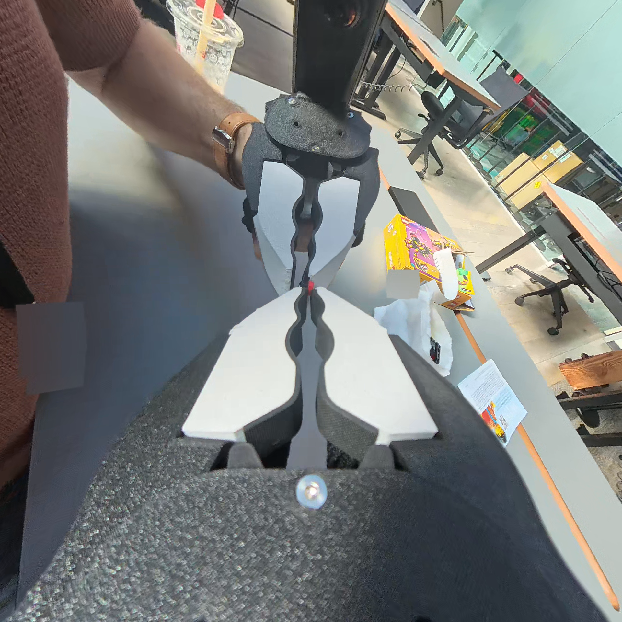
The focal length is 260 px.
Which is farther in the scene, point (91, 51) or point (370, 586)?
point (91, 51)

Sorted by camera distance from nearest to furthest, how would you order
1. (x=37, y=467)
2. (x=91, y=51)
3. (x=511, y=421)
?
(x=37, y=467) < (x=91, y=51) < (x=511, y=421)

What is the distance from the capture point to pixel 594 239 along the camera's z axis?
1.237 metres

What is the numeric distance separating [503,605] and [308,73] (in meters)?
0.235

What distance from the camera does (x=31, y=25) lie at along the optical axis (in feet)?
0.454

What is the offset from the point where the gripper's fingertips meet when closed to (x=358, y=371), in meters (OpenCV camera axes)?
(0.015, 0.028, -0.063)

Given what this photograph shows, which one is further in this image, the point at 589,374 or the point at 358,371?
the point at 589,374

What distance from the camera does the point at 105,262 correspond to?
0.895 feet

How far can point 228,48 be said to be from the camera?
370mm

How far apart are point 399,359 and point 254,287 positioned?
27.6 cm

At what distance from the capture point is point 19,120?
0.469 feet

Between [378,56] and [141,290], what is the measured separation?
3672 mm

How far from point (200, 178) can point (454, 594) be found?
459 mm

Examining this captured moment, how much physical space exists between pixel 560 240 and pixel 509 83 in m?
2.155

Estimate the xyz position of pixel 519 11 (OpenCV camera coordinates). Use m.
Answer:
(2.553, -3.668, 3.196)

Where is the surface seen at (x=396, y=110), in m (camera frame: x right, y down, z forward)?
(1.132, -2.643, 3.448)

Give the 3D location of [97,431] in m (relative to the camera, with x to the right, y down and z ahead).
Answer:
(-0.171, 0.097, 0.210)

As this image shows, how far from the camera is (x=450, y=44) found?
13.138 feet

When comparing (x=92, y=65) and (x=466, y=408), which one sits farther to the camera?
(x=92, y=65)

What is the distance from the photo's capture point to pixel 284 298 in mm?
116

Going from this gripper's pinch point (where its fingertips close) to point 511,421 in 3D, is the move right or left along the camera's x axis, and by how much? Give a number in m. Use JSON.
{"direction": "right", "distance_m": 0.328}

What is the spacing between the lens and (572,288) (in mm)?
3058

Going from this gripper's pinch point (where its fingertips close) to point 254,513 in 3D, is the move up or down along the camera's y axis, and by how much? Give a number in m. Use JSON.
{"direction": "down", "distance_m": 0.046}

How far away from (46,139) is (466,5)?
6.030 m

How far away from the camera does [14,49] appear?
0.131 metres

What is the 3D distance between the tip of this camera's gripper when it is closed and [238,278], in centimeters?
21.4

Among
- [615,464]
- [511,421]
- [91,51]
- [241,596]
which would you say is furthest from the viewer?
[615,464]
